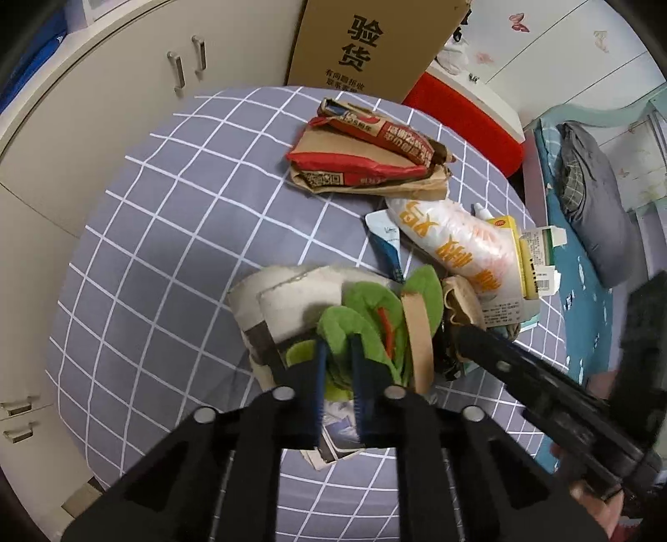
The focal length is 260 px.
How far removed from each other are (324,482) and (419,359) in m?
0.121

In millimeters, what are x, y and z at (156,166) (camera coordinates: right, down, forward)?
(-140, -87, 150)

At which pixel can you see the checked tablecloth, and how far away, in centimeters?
[167, 233], 14.7 centimeters

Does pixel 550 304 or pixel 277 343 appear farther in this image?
pixel 550 304

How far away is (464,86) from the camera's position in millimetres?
844

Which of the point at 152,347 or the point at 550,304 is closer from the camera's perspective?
the point at 152,347

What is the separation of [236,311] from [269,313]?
17mm

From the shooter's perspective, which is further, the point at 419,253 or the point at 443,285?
the point at 419,253

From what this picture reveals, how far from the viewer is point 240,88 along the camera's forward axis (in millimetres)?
186

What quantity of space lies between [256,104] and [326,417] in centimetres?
25.4

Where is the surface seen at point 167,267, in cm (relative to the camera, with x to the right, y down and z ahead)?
(-11.2, -0.8, 14.4)

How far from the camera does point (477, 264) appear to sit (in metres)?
0.161

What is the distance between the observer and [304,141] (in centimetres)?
15.4

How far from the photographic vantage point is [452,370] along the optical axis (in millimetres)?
172

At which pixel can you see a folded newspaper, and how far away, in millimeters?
(287,300), 121 millimeters

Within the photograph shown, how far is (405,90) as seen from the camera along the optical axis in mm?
698

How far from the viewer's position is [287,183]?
177 mm

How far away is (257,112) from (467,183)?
219 millimetres

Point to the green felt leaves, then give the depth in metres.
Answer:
(354, 321), 0.116 metres

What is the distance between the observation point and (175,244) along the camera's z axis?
0.485 ft
